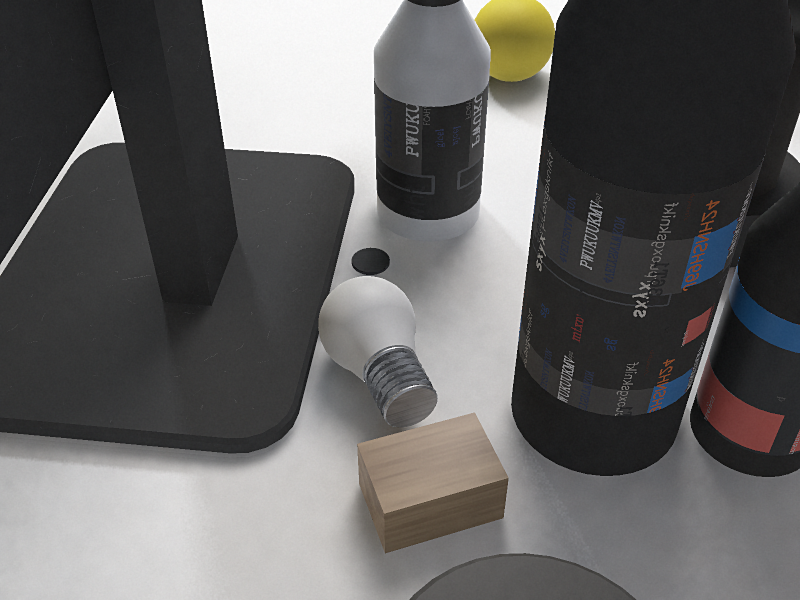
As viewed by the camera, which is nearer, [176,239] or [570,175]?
[570,175]

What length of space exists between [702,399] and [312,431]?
0.172 m

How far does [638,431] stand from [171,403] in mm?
203

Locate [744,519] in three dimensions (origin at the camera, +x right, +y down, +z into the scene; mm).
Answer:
(142, 91, 390)

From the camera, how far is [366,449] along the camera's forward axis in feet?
1.255

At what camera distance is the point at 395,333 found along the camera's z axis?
1.371ft

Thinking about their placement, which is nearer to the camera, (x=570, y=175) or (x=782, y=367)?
(x=570, y=175)

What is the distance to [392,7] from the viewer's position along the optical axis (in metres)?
0.728

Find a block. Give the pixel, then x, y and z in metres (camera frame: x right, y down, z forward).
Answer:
[431,481], at (0.012, 0.071, 0.371)

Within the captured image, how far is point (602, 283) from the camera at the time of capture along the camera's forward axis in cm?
33.6

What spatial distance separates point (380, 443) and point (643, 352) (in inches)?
4.35

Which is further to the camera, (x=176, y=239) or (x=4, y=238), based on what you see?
(x=176, y=239)

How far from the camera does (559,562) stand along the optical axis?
0.785 ft

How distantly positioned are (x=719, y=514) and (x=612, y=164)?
17.2 centimetres

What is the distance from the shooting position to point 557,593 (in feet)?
0.764

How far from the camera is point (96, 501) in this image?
39.7cm

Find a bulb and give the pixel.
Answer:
(378, 346)

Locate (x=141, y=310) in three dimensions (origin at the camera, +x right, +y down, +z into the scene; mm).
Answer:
(-128, 5, 468)

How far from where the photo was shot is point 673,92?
0.280 metres
